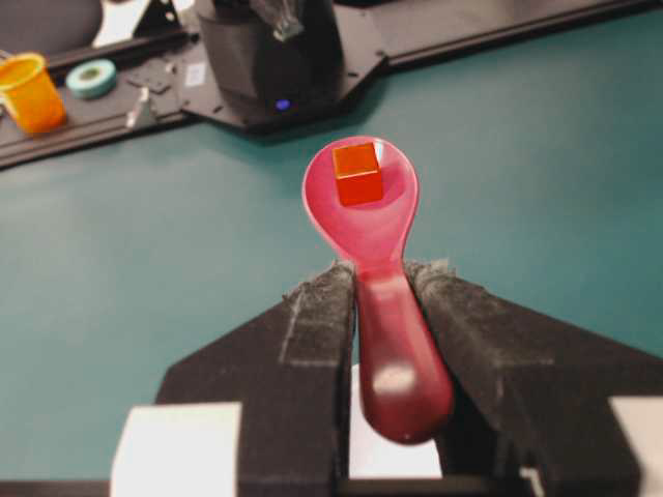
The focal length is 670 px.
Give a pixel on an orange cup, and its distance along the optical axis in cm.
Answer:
(28, 92), 63.9 cm

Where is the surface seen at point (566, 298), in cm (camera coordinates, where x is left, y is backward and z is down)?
(-14.9, -42.0, 2.5)

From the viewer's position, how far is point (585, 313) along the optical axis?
0.41 m

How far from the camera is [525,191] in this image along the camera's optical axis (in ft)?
1.60

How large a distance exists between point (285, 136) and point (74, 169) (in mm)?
195

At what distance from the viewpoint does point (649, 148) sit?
495mm

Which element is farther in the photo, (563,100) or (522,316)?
(563,100)

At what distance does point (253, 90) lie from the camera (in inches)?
23.27

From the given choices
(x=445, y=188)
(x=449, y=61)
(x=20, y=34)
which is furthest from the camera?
(x=20, y=34)

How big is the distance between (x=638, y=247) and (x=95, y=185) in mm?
433

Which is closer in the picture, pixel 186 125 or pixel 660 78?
pixel 660 78

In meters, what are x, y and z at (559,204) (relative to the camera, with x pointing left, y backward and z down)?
(-0.163, -0.473, -0.038)

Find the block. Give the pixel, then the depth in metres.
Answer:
(357,172), 0.179 metres

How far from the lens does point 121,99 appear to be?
68.2cm

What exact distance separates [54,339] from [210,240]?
131 millimetres

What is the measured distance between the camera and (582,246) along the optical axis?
1.457 feet

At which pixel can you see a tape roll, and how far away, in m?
(89, 78), 0.720 m

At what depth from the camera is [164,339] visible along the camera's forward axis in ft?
1.49

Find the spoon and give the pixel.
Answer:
[378,269]

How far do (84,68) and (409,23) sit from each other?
0.35 meters

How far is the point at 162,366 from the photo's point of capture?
17.34 inches
